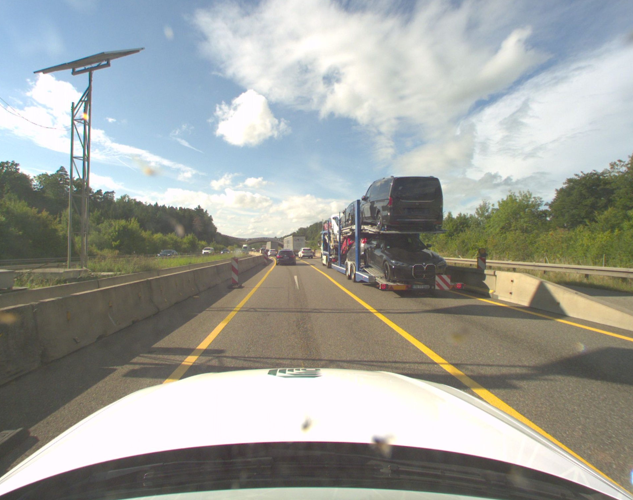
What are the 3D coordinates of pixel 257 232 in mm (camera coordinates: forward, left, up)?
(12914, 2463, 719)

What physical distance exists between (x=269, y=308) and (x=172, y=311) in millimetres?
2396

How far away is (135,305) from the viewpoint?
22.0ft

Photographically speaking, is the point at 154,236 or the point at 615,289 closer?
the point at 615,289

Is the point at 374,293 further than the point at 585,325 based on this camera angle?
Yes

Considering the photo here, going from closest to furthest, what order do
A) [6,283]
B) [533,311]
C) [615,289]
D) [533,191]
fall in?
[6,283], [533,311], [615,289], [533,191]

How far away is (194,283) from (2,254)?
2877 centimetres

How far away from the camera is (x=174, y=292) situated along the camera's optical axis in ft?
28.9

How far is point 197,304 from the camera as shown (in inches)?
341

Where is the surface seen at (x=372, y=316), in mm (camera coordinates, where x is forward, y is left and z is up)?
(7277, -1208, -1441)

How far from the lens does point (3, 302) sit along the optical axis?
4943 millimetres

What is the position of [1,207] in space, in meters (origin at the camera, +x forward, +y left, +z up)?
(29.56, 31.71, 4.25)

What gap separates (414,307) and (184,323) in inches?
216

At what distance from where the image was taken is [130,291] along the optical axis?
675 centimetres

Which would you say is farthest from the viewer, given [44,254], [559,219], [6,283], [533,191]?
[559,219]

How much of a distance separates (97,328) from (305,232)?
58039mm

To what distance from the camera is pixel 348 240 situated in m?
17.9

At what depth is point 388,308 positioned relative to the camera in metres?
8.24

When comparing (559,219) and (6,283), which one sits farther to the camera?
(559,219)

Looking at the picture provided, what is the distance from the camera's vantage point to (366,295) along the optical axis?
1050cm

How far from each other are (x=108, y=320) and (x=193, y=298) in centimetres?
401

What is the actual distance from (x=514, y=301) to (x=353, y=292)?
14.6 feet

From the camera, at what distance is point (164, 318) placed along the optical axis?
6.95 m
